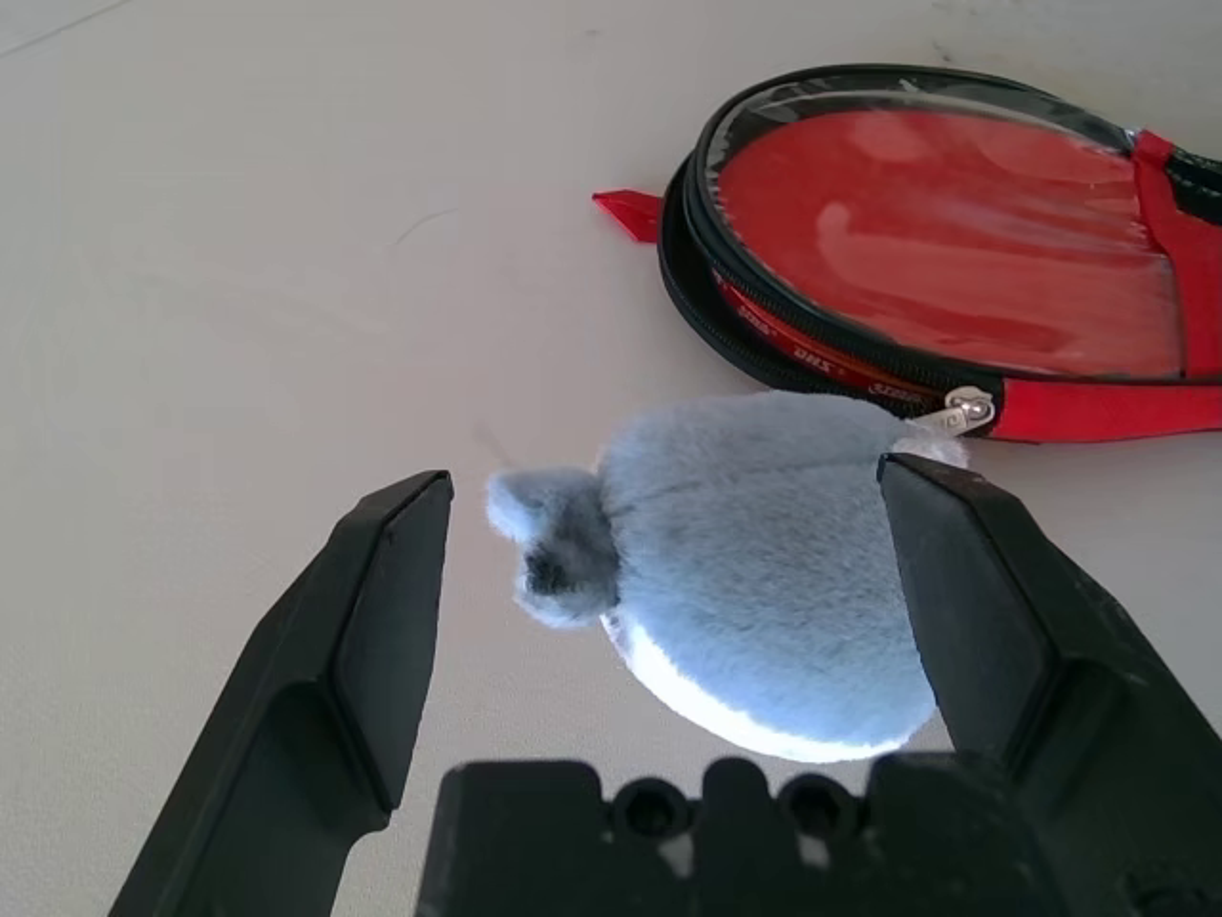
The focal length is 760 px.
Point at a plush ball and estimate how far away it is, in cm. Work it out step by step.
Pixel: (722, 539)
Edge pixels: (694, 722), (737, 398)
Size in the image = sqrt((737 - 694)^2 + (722 - 398)^2) = 327 px
Real size: about 6.9 cm
Distance = focal length * real size / size in the image = 760 * 6.9 / 327 = 16.0 cm
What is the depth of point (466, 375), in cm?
24.5
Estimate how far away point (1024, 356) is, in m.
0.24
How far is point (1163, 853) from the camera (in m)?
0.07
